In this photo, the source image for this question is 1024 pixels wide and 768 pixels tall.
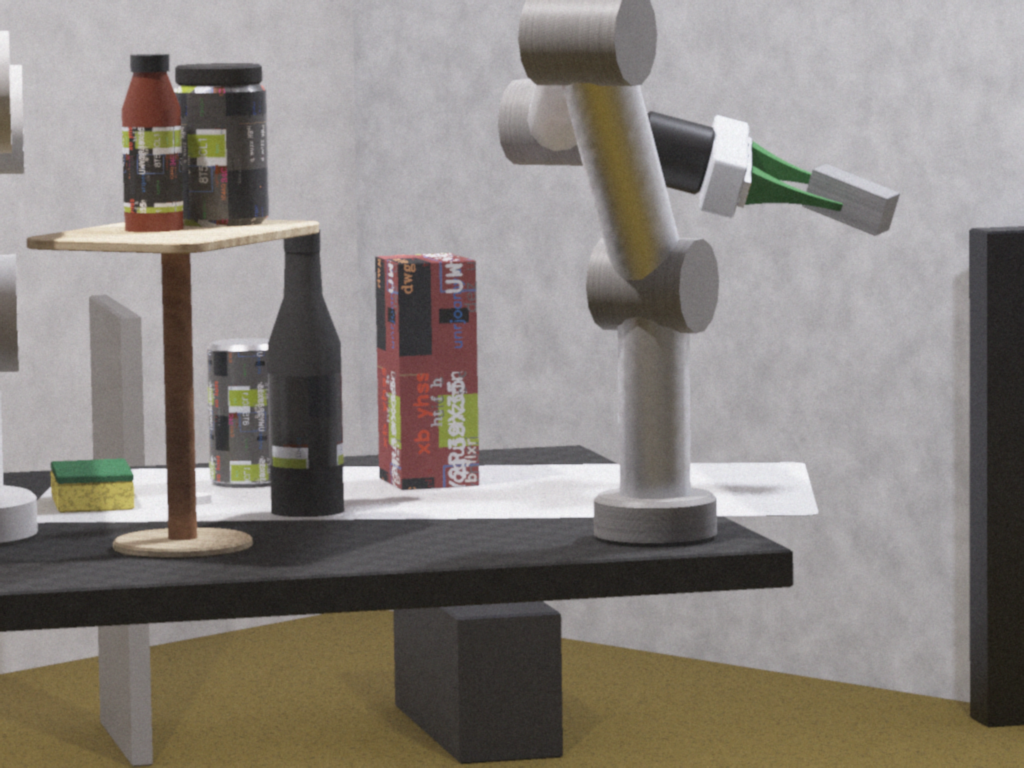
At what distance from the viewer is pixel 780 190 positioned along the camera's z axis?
11.281ft

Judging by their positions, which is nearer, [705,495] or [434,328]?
[705,495]

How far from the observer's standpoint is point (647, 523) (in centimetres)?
312.8

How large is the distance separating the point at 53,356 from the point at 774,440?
1.302 meters

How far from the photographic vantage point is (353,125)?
7.816 meters

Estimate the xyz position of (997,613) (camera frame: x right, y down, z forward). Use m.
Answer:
(0.794, 0.375, 6.672)

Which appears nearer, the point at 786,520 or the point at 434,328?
the point at 434,328

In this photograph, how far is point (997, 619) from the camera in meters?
6.673

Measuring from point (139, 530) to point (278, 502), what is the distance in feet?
0.412

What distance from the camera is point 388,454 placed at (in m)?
3.486

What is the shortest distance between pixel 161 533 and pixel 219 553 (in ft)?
0.277

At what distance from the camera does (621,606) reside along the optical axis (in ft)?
24.445

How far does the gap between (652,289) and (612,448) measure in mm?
4320

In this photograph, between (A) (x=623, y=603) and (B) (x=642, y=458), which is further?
(A) (x=623, y=603)

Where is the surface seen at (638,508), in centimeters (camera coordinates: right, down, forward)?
(9.7, 9.5, 312.8)

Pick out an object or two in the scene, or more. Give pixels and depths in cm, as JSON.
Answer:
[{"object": "jar", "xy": [223, 144], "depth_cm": 314.1}, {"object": "box", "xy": [427, 371], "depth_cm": 344.3}]

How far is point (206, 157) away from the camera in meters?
3.142

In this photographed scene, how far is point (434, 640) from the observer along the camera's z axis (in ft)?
21.692
